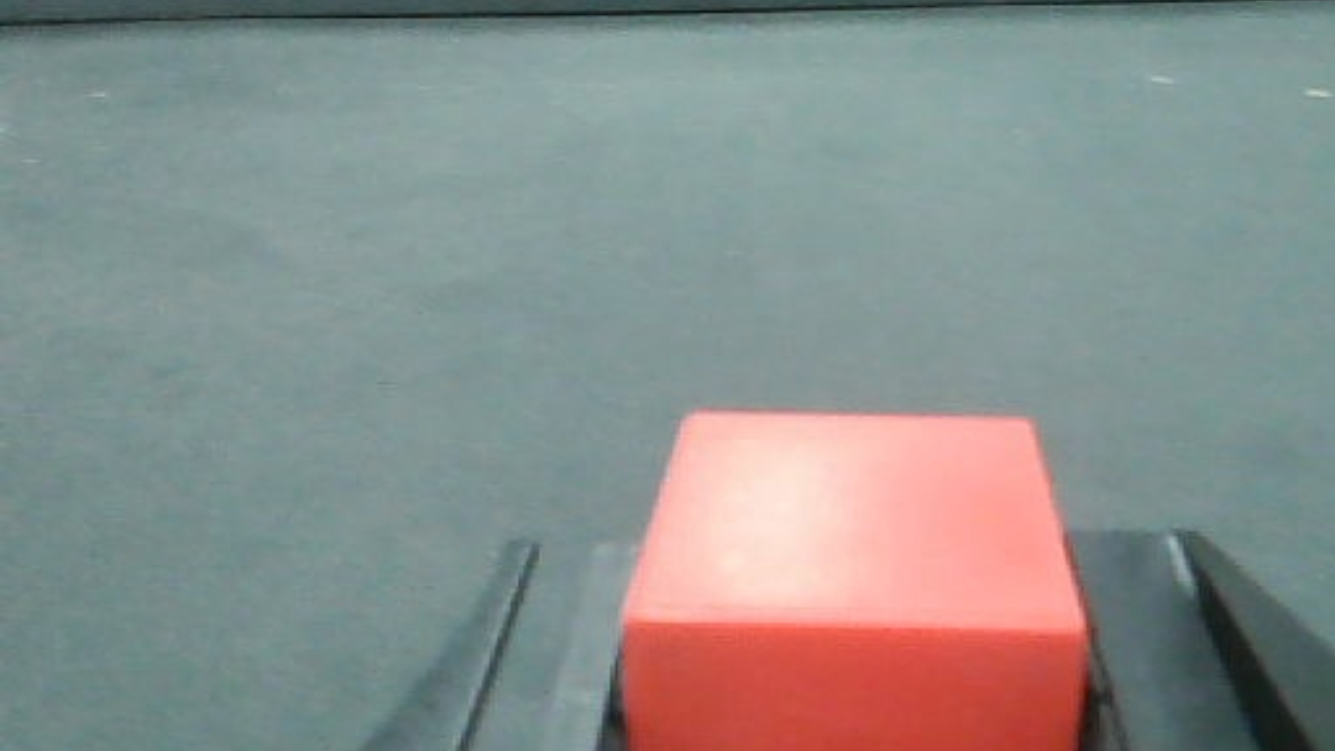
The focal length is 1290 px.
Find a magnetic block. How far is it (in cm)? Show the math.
Location: (854, 733)
Edges: (621, 676), (1090, 676)
Apparent size = 1090 - 621 = 469 px
Real size ~ 3.3 cm
Depth = focal length * real size / apparent size = 1290 * 3.3 / 469 = 9.1 cm
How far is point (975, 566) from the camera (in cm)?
9.8
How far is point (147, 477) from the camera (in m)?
0.481
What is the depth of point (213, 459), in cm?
49.1
